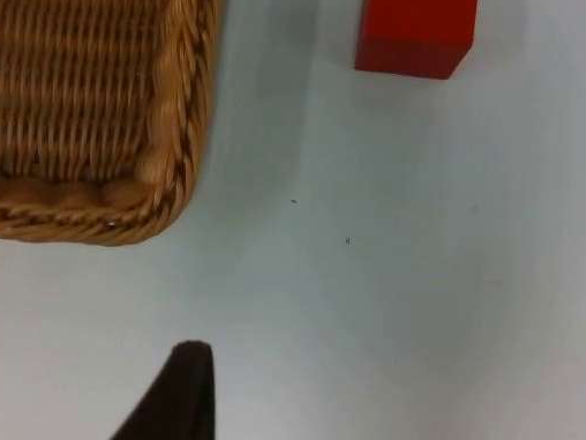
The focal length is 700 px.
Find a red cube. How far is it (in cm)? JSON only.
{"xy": [418, 7], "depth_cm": 32.8}
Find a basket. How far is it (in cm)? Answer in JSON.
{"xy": [178, 112], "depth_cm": 31.3}
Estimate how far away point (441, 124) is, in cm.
36.7
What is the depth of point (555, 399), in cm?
33.9
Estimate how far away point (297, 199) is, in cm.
36.4
